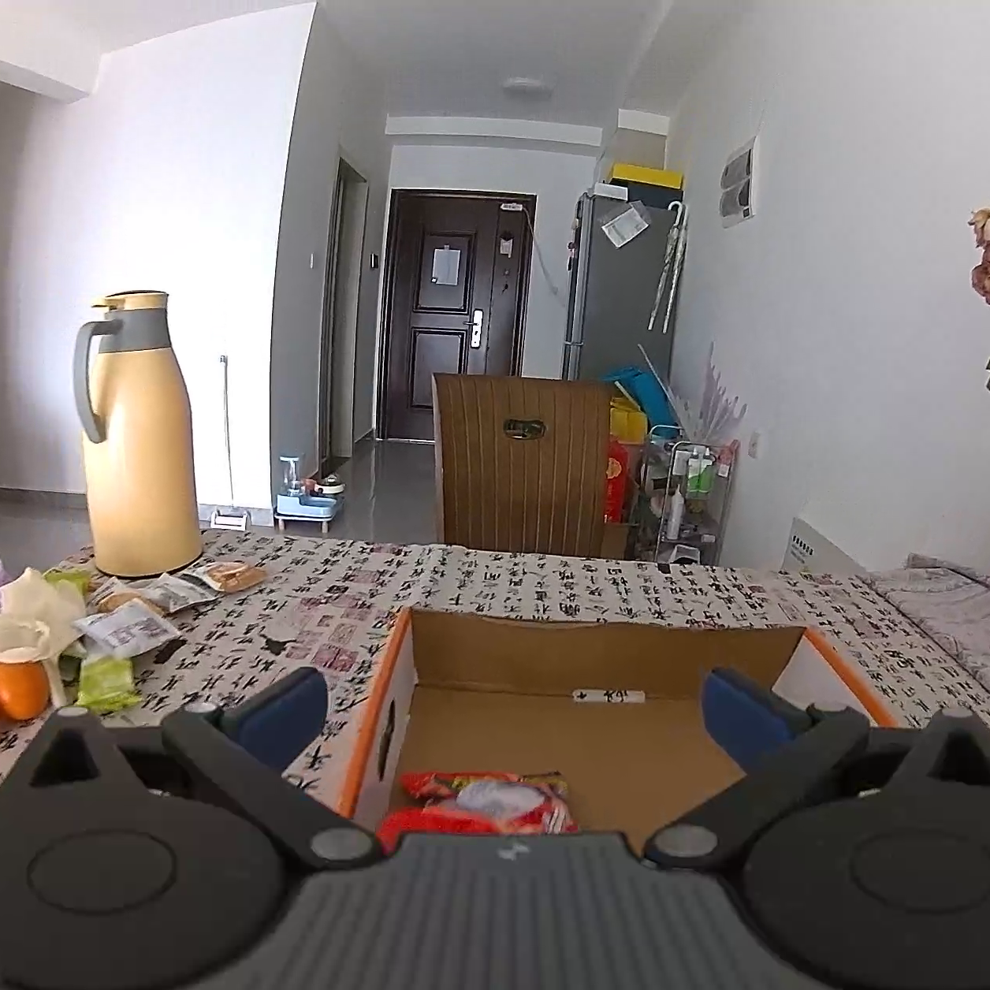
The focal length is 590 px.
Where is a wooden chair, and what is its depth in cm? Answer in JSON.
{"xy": [528, 466], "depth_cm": 124.7}
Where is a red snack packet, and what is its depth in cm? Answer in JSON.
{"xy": [489, 801], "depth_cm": 23.4}
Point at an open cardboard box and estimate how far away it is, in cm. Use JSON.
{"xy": [607, 639], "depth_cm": 43.8}
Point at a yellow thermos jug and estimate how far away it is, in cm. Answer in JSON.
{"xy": [134, 442], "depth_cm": 52.1}
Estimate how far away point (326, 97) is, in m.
2.452
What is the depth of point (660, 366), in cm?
301.9
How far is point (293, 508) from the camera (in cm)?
275.9
